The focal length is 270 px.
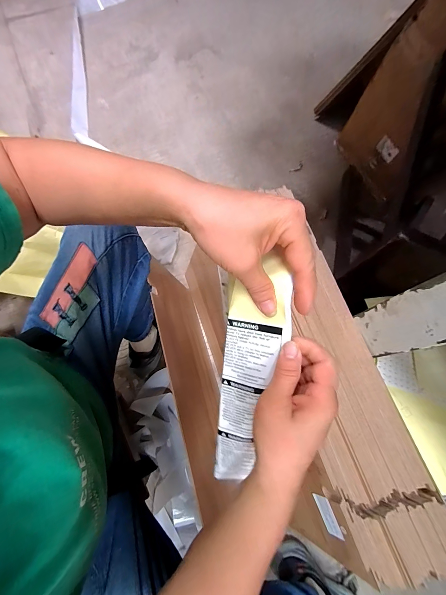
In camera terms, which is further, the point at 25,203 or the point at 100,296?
the point at 100,296

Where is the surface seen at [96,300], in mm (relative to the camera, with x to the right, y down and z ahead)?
(-215, 10, 429)

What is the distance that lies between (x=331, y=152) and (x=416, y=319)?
3.256 ft

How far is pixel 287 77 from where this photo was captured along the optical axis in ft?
4.18

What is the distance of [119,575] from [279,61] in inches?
70.74

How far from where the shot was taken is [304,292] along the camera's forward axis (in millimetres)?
216

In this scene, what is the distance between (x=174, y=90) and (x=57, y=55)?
0.61 m

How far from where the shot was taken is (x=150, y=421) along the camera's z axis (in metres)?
0.71

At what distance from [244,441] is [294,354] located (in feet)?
0.43

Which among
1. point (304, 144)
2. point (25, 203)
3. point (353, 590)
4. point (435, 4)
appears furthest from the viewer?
point (304, 144)

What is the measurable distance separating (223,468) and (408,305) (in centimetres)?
32.2

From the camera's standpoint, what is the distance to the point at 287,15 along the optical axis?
59.05 inches

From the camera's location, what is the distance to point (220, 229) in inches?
7.55

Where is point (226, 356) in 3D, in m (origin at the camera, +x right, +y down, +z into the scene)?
(0.001, 0.064, 0.279)

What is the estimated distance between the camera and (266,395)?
0.752 ft

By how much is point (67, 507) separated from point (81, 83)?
1.64m

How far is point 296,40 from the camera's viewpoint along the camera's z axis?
139.5cm

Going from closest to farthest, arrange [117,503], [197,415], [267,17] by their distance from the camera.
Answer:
1. [117,503]
2. [197,415]
3. [267,17]

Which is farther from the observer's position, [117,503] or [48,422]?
[117,503]

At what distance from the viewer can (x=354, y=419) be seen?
17.38 inches

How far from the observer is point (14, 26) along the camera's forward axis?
4.265 feet

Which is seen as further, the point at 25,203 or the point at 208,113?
the point at 208,113

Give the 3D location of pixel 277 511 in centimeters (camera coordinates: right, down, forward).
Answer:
(4.2, 17.6, 21.2)
